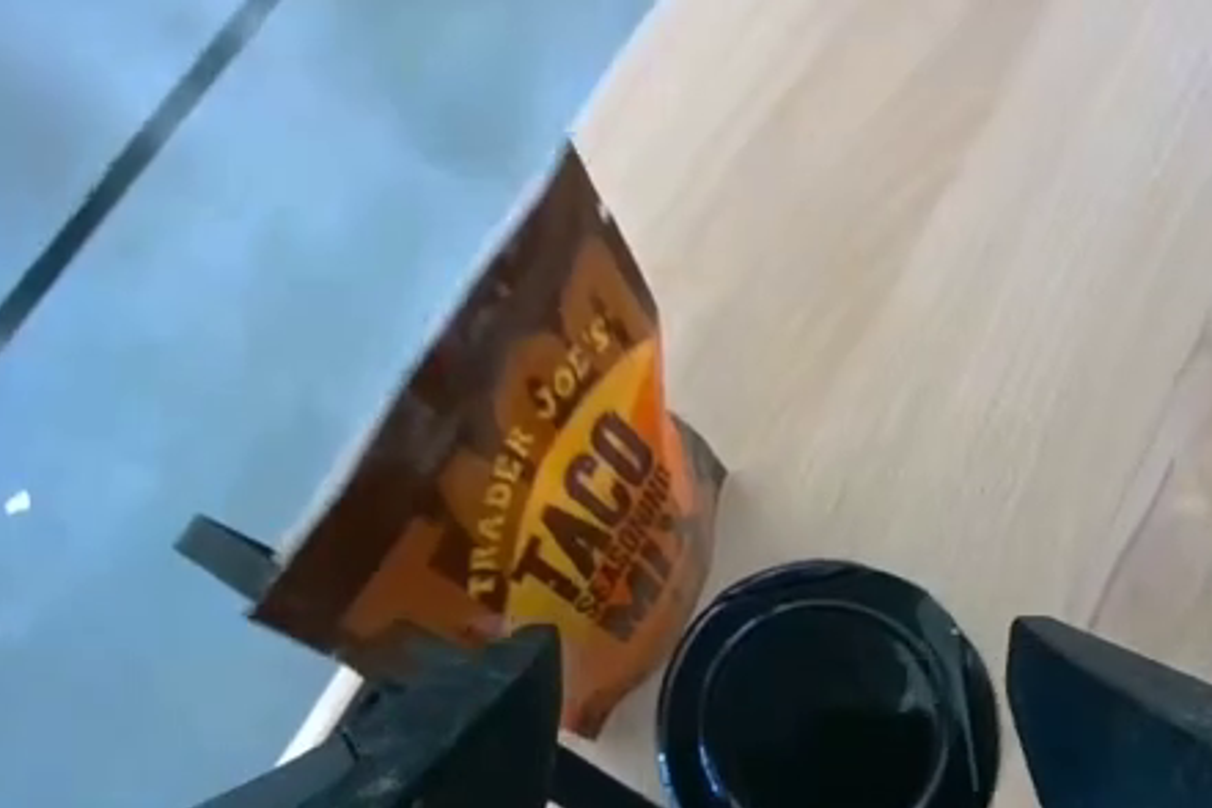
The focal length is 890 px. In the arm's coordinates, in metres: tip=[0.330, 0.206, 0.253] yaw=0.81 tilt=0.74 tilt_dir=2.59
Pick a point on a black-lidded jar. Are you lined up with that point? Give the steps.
Black-lidded jar: pixel (825, 757)
Spot straight below the gripper: (780, 665)
Offset right in the picture ≈ 0.005 m
Offset up in the picture ≈ -0.011 m
Picture right, in the arm's axes = (cos(yaw), sin(yaw)) = (cos(0.81), sin(0.81)) = (0.689, 0.724)
Picture up, in the arm's axes = (-sin(yaw), cos(yaw)) = (-0.724, 0.689)
Move = offset right * picture right + offset up * picture up = 0.005 * (0.689, 0.724) + (-0.011) * (-0.724, 0.689) = (0.011, -0.004) m
Target = tip + move = (0.330, 0.206) + (0.011, -0.004) = (0.341, 0.202) m
Length of the move = sqrt(0.011^2 + (-0.004)^2) = 0.012 m
Lined up (within 0.02 m)? 0.012 < 0.02, so yes
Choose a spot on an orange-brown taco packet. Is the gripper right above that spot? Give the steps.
Orange-brown taco packet: pixel (496, 482)
Spot straight below the gripper: (780, 665)
Offset right in the picture ≈ -0.042 m
Offset up in the picture ≈ 0.030 m
Picture right, in the arm's axes = (cos(yaw), sin(yaw)) = (cos(0.81), sin(0.81)) = (0.689, 0.724)
Picture up, in the arm's axes = (-sin(yaw), cos(yaw)) = (-0.724, 0.689)
Move = offset right * picture right + offset up * picture up = -0.042 * (0.689, 0.724) + 0.030 * (-0.724, 0.689) = (-0.051, -0.010) m
Target = tip + move = (0.330, 0.206) + (-0.051, -0.010) = (0.279, 0.196) m
Length of the move = sqrt((-0.051)^2 + (-0.010)^2) = 0.052 m
Lined up (within 0.02 m)? 0.052 >= 0.02, so no
